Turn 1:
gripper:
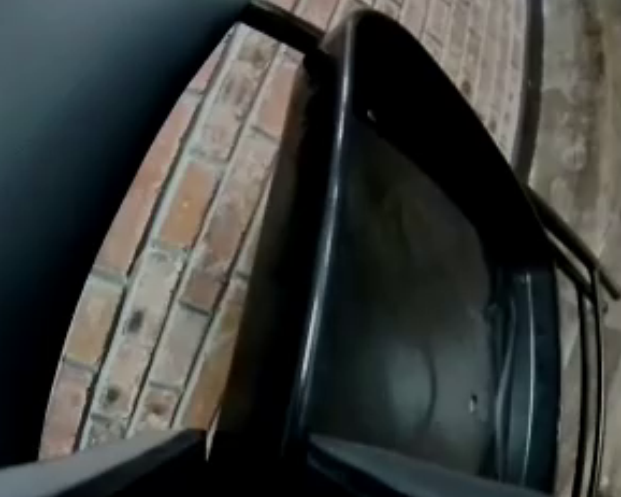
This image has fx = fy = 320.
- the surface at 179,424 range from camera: 0.391 m
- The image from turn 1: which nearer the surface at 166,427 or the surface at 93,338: the surface at 93,338
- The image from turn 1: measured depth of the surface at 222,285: 0.411 m
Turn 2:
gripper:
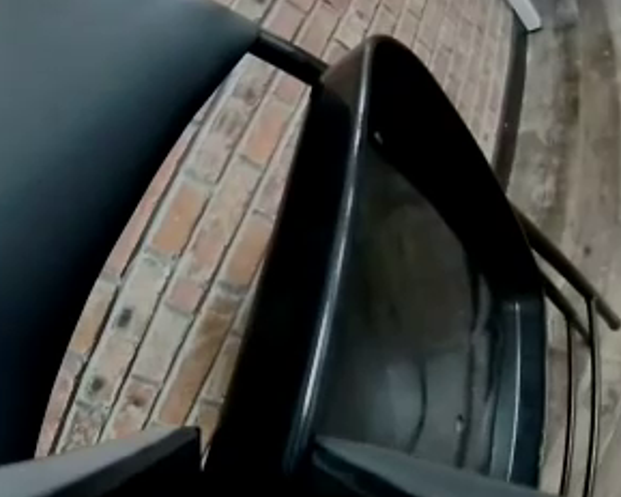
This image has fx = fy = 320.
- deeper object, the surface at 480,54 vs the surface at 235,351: the surface at 480,54
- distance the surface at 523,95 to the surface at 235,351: 1.139 m
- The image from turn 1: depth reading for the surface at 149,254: 0.359 m
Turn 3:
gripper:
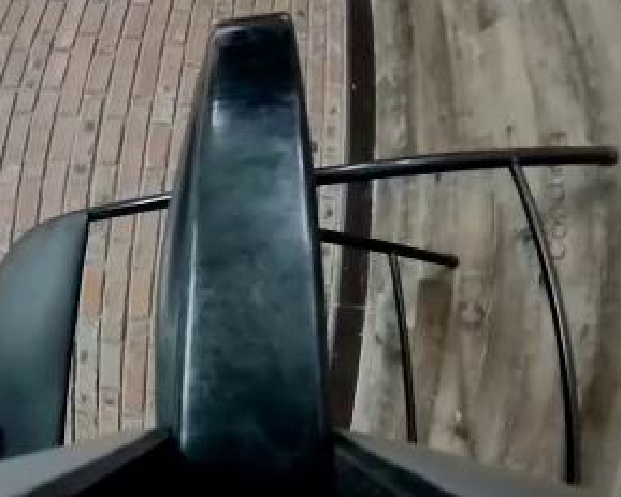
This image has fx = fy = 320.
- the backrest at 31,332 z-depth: 0.339 m
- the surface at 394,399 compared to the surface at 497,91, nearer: the surface at 497,91
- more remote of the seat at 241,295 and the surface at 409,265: the surface at 409,265
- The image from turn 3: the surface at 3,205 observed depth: 0.562 m
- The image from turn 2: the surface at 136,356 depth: 0.405 m
